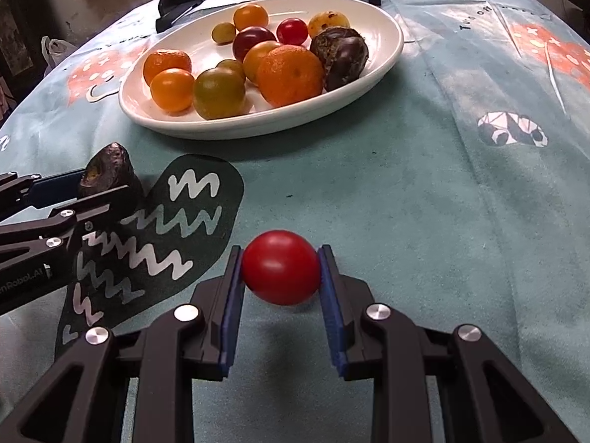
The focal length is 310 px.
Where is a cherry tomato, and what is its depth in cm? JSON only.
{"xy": [280, 265], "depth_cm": 10.4}
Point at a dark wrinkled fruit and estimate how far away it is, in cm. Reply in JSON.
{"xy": [341, 49], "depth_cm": 17.2}
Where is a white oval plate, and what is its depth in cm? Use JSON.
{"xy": [382, 35], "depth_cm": 24.4}
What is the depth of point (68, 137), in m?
0.274
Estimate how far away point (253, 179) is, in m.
0.184
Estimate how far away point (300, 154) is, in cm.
19.0
